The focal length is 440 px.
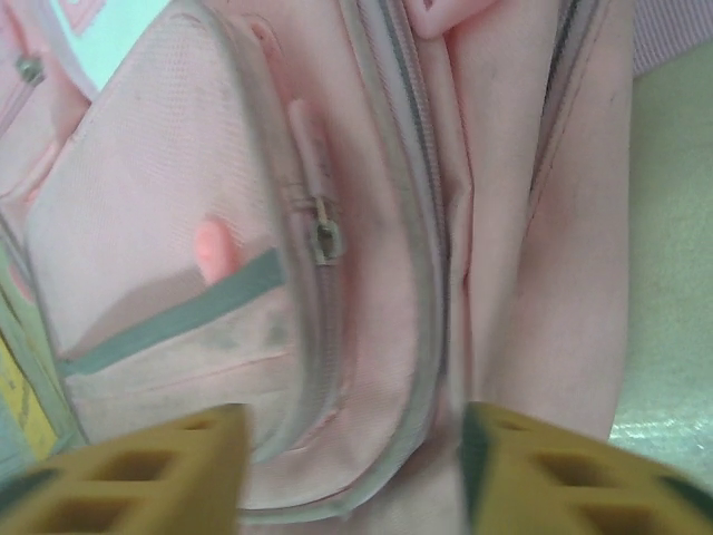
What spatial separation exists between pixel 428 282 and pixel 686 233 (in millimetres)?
81

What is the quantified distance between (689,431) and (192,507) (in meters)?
0.16

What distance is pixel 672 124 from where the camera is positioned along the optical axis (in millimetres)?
128

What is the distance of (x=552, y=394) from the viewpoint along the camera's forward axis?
0.15 m

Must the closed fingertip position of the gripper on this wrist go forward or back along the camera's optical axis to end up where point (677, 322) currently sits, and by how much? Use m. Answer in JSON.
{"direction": "forward", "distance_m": 0.045}

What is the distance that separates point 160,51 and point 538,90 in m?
0.13

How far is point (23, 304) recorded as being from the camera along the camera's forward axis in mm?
442

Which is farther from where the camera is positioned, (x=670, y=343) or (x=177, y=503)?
(x=670, y=343)

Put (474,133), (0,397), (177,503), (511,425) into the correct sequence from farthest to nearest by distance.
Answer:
(0,397), (474,133), (511,425), (177,503)

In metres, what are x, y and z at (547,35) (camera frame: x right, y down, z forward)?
(0.057, -0.070, 0.131)

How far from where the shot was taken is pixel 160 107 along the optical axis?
16.7cm

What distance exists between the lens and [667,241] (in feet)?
0.44

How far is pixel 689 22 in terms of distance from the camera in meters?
0.12

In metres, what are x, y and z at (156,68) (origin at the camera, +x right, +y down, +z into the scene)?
(-0.076, -0.075, 0.163)

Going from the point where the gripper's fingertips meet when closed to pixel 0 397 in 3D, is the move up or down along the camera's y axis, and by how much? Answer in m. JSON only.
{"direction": "down", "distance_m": 0.127}

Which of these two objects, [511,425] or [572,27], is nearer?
[511,425]

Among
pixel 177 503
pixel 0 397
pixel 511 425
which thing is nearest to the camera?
pixel 177 503

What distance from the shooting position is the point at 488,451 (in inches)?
2.98

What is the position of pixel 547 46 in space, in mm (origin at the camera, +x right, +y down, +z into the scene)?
(58, -68, 133)

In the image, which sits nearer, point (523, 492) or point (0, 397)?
point (523, 492)

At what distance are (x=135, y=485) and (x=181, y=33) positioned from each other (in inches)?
5.79

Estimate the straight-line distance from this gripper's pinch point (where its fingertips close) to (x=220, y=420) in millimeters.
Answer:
31

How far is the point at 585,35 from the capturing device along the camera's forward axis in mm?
133

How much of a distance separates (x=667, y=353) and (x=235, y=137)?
160 millimetres

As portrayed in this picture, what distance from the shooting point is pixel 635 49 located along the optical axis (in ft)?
0.42

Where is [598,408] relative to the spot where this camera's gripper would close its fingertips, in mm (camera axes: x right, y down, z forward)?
(82, 13, 55)

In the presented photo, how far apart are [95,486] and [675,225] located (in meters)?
0.16
